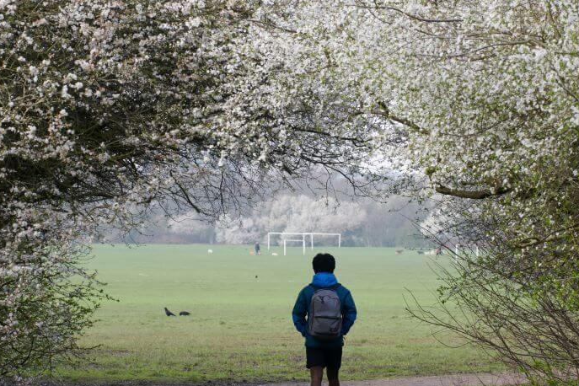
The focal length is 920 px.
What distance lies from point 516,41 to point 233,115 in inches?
154

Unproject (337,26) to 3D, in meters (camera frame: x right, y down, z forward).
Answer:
(0.46, -1.60, 8.84)

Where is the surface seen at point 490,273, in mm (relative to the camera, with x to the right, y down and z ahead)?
(1774, 712, 8091)

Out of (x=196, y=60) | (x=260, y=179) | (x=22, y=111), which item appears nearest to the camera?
(x=22, y=111)

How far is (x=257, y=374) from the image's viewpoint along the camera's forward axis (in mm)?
18056

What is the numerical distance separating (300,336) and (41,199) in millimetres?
21794

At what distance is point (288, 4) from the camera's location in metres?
10.3

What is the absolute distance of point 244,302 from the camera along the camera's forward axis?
158 ft

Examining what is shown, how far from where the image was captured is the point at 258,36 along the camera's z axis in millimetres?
9511

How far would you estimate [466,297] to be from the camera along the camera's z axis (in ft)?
27.0

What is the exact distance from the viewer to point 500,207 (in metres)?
8.05

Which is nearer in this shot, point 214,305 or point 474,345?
point 474,345

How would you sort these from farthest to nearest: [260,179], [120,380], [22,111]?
[120,380] > [260,179] > [22,111]

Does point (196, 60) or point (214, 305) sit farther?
point (214, 305)

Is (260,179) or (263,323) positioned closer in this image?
(260,179)

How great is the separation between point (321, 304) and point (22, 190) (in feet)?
11.7

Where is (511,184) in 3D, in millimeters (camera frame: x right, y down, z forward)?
(1799, -71, 7389)

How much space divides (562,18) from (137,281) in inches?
2495

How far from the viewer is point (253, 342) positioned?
1067 inches

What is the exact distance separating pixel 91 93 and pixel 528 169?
384 centimetres

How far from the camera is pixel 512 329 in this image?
7.89m

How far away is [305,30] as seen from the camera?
896cm

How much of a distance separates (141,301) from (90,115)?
3992cm
